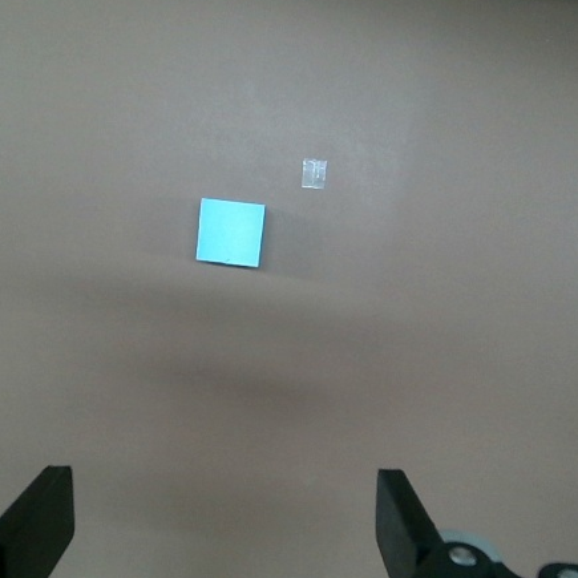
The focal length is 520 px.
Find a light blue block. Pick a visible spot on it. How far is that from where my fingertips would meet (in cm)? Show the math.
Where the fingertips would meet: pixel (226, 478), depth ≈ 16.4 cm
Light blue block: pixel (231, 231), depth ≈ 53.5 cm
Ahead = object depth − fingertip depth = 53.5 − 16.4 = 37.1 cm
Right of the fingertips ≈ -1.8 cm
Down from the fingertips ≈ -11.6 cm
Total distance = √(ahead² + right² + down²) = √(37.1² + (-1.8)² + (-11.6)²) = 38.9 cm
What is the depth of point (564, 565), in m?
0.102
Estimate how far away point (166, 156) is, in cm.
54.6
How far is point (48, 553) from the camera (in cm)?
13.4
